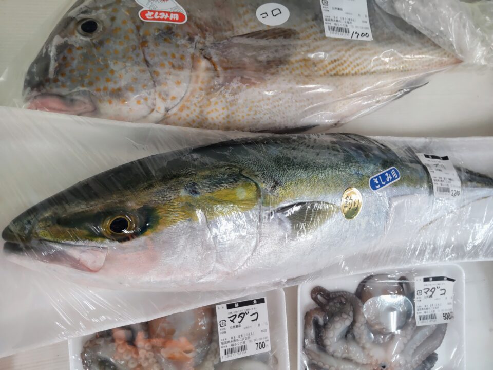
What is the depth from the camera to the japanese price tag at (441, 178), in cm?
39.7
